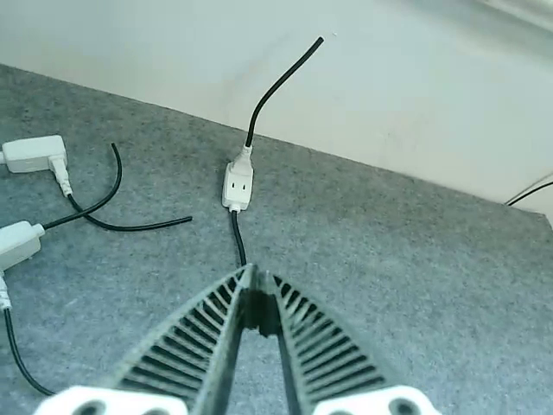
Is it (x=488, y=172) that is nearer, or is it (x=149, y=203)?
(x=149, y=203)

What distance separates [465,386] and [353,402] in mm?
404

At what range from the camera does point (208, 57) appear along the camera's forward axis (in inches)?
17.20

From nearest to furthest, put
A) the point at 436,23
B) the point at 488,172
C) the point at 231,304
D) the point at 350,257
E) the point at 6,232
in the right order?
the point at 231,304 → the point at 6,232 → the point at 436,23 → the point at 350,257 → the point at 488,172

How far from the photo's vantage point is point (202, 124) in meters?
0.508

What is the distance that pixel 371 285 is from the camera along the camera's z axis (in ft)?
1.466

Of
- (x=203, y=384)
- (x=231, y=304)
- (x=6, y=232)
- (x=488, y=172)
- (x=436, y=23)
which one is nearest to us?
(x=203, y=384)

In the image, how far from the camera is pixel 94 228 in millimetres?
377

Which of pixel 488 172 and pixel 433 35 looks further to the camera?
pixel 488 172

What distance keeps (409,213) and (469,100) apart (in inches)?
6.32

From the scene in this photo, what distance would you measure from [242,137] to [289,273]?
20.1 centimetres

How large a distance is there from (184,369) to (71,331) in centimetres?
28.2

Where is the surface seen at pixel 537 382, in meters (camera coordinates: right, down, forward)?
(0.283, 0.199, 0.441)

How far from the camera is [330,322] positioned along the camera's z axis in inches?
3.97

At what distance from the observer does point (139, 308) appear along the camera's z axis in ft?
1.123

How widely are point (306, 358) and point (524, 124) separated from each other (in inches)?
20.50

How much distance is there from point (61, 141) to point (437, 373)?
45.8 cm

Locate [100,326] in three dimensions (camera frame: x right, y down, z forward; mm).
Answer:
(-155, 98, 325)

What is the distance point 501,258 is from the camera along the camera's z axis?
1.789 ft

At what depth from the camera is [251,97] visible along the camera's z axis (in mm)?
479

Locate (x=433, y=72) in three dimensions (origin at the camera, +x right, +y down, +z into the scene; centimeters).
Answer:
(16.4, -15.3, 44.1)

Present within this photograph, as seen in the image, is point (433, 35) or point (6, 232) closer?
point (6, 232)

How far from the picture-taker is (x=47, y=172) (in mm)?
397
